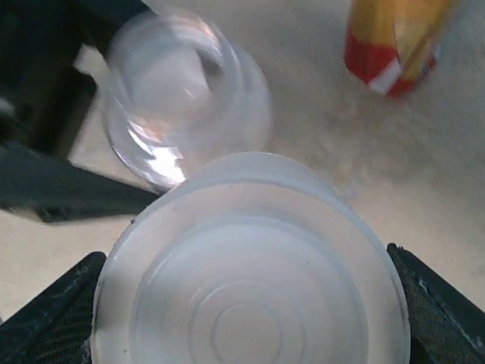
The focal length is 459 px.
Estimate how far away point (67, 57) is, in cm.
19.6
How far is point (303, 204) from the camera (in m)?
0.081
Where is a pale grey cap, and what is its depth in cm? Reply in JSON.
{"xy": [248, 289], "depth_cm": 7.7}
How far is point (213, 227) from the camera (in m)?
0.078
